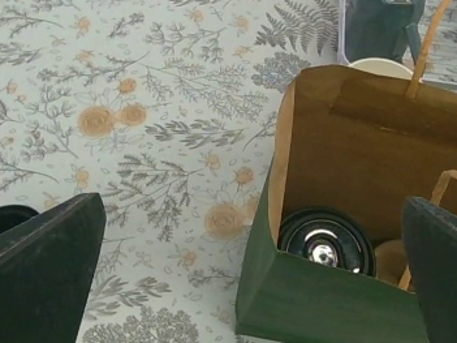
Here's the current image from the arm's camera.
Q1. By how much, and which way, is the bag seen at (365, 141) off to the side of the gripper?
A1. 7.3 centimeters to the right.

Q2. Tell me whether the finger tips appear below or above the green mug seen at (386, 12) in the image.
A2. Below.

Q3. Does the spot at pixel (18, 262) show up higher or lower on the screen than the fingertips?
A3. Lower.

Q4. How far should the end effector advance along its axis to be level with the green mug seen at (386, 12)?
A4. 35.8 centimeters.

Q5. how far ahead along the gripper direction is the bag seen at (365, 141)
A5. 13.8 centimeters.

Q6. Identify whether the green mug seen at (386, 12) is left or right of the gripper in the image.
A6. Right.

